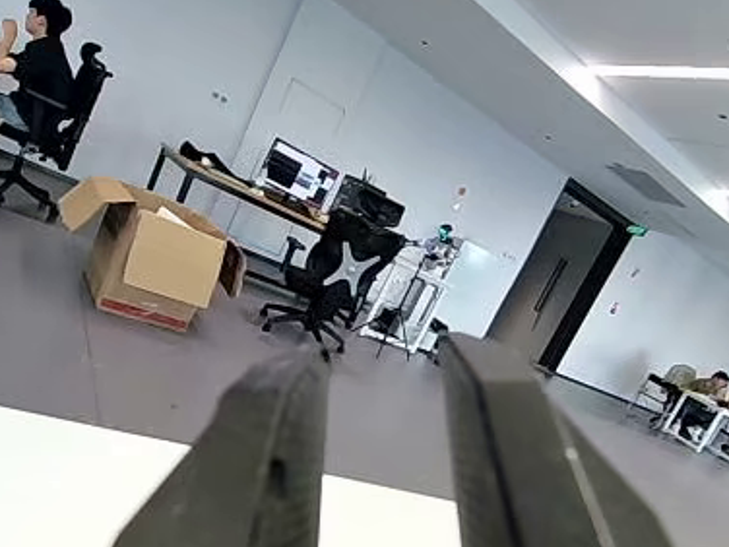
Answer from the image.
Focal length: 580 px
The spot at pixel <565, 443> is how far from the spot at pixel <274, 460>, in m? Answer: 0.034
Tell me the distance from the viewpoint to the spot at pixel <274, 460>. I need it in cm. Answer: 6.6
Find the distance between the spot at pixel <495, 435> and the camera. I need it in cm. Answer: 6.9
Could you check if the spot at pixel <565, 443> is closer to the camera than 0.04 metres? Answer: no
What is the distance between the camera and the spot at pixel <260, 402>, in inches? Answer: 2.8
